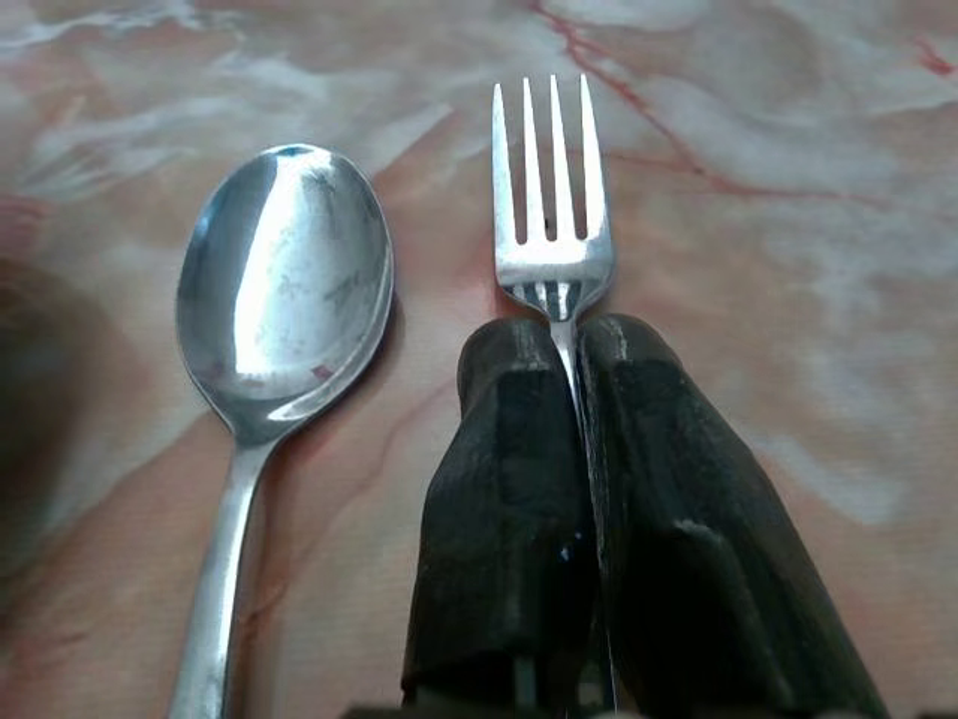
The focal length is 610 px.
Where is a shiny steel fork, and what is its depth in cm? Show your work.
Location: (557, 276)
Endpoints: (496, 248), (611, 243)
Apparent span = sqrt((611 - 496)^2 + (248 - 243)^2) = 115 px
Real span: about 2.5 cm
Distance = focal length * real span / apparent span = 610 * 2.5 / 115 = 13.3 cm
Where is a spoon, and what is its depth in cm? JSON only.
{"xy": [285, 295], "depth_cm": 10.8}
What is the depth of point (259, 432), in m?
0.101
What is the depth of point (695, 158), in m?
0.151
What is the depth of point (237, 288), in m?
0.109
